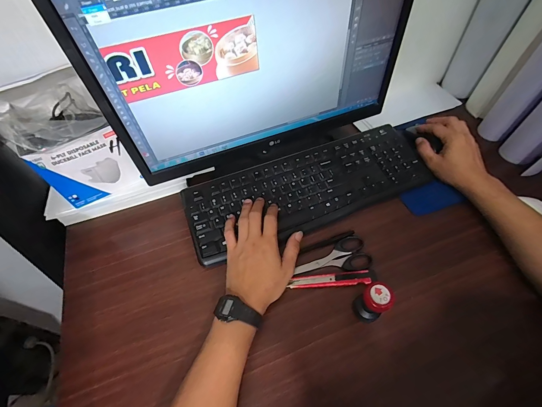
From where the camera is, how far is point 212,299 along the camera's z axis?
0.41 metres

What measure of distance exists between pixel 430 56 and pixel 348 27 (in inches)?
16.50

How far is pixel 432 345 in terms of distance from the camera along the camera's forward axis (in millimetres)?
374

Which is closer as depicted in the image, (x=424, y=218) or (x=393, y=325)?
(x=393, y=325)

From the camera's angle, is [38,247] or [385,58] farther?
[38,247]

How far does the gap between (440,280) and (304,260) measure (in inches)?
8.22

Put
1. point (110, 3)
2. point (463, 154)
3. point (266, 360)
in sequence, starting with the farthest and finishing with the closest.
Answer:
1. point (463, 154)
2. point (266, 360)
3. point (110, 3)

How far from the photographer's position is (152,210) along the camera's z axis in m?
0.51

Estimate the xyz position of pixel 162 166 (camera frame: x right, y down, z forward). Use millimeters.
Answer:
(-168, -57, 423)

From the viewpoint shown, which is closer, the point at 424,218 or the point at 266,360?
the point at 266,360

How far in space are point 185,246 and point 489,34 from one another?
70.4 centimetres

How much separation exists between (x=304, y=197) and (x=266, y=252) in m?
0.14

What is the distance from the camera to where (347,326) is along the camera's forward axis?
37.9 centimetres

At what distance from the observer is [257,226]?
40.8 centimetres

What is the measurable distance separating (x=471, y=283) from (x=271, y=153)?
0.41 metres

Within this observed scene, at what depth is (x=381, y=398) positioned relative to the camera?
1.151ft

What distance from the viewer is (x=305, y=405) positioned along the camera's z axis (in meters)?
0.34

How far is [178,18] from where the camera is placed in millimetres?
422

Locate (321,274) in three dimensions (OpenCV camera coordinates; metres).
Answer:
(0.078, 0.109, 0.419)

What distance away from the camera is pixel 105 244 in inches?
18.37

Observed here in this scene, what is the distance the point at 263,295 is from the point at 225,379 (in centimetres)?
10.5

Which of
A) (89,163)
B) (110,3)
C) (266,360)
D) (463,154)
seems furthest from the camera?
(463,154)

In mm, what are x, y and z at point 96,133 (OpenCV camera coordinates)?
(-245, -98, 381)
